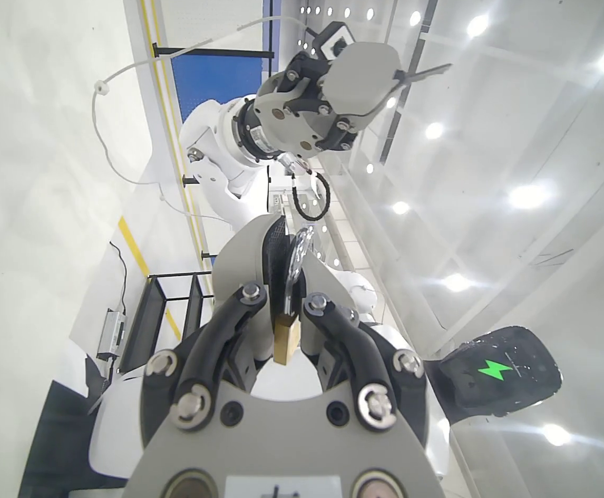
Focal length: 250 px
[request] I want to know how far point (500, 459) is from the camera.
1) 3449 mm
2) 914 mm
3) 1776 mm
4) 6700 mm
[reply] 1) 3449 mm
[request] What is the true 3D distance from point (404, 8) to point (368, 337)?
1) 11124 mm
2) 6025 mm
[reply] 2) 6025 mm
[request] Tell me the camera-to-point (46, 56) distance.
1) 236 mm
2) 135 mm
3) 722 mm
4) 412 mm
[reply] 1) 236 mm
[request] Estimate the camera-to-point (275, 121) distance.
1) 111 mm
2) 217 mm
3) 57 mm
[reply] 2) 217 mm
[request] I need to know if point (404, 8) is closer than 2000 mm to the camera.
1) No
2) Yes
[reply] 1) No
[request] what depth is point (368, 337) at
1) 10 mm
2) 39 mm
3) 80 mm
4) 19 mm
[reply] 3) 80 mm
